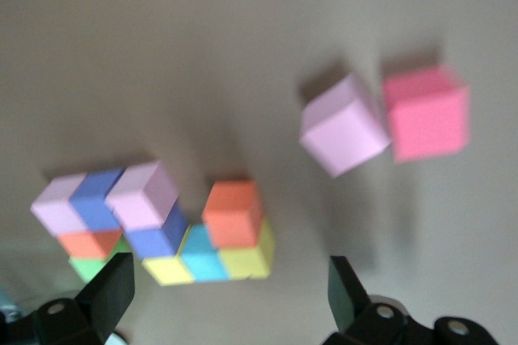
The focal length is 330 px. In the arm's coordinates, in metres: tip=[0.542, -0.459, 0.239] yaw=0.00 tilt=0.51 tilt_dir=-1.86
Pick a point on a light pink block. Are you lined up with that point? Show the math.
Light pink block: at (142, 198)
Spot straight below the gripper: (276, 84)
Error right in the image ≈ -0.164 m
Error up in the image ≈ -0.142 m
Image right, in the arm's axes = (cos(yaw), sin(yaw)) = (cos(0.00), sin(0.00)) = (1.000, 0.000)
Image up, in the arm's axes = (-sin(yaw), cos(yaw)) = (0.000, 1.000)
Move = error right * image right + error up * image up = -0.164 * (1.000, 0.000) + (-0.142) * (0.000, 1.000) = (-0.164, -0.142) m
Target = tip + move = (0.542, -0.459) + (-0.164, -0.142) = (0.378, -0.601) m
Length of the move = sqrt((-0.164)^2 + (-0.142)^2) = 0.217 m
Lined up (within 0.02 m)? 0.217 >= 0.02, so no
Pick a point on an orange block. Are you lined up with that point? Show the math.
Orange block: at (234, 211)
Spot straight below the gripper: (276, 84)
Error right in the image ≈ -0.045 m
Error up in the image ≈ -0.149 m
Image right, in the arm's axes = (cos(yaw), sin(yaw)) = (cos(0.00), sin(0.00)) = (1.000, 0.000)
Image up, in the arm's axes = (-sin(yaw), cos(yaw)) = (0.000, 1.000)
Move = error right * image right + error up * image up = -0.045 * (1.000, 0.000) + (-0.149) * (0.000, 1.000) = (-0.045, -0.149) m
Target = tip + move = (0.542, -0.459) + (-0.045, -0.149) = (0.497, -0.608) m
Length of the move = sqrt((-0.045)^2 + (-0.149)^2) = 0.156 m
Lined up (within 0.02 m)? 0.156 >= 0.02, so no
